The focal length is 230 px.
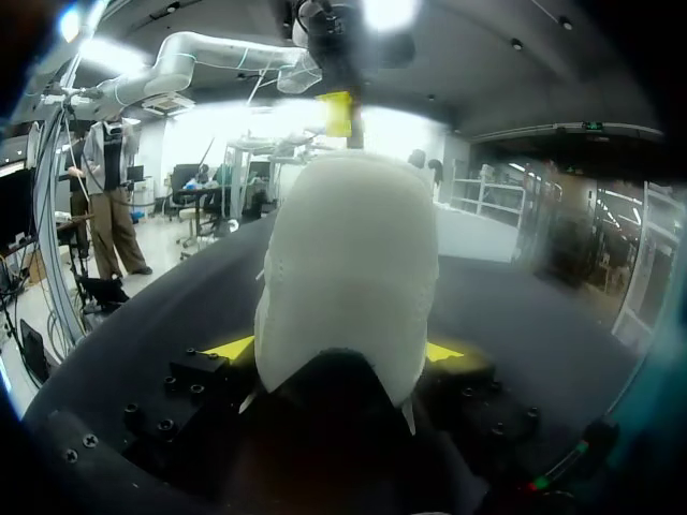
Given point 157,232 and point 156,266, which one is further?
point 157,232

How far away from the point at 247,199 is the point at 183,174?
2010 millimetres

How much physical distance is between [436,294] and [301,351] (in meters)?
0.237

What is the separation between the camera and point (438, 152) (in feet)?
13.817

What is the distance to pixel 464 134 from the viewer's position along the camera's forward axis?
4.033 m

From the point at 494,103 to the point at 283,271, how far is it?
4845 millimetres

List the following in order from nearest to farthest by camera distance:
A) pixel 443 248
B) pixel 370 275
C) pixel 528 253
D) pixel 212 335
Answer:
pixel 370 275 < pixel 212 335 < pixel 443 248 < pixel 528 253

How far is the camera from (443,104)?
12.267ft

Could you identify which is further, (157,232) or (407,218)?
(157,232)

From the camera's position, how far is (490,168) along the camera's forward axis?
3236mm

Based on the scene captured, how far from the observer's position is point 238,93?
11.316 ft

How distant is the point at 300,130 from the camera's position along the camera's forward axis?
4.791ft

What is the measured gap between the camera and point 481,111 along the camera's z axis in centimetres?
313.0

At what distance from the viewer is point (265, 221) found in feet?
1.845

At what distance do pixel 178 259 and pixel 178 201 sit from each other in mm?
2629

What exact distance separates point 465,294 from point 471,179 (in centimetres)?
481.8

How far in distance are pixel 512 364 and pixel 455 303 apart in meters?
0.114

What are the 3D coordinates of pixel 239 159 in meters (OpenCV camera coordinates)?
(-0.934, -0.965, 1.908)

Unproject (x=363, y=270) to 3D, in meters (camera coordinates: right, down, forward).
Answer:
(0.008, 0.004, 0.067)

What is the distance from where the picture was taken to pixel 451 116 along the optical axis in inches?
153.35

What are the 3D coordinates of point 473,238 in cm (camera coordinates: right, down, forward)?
(31.0, -4.6, 44.3)

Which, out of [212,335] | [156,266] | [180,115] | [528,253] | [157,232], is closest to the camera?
[212,335]
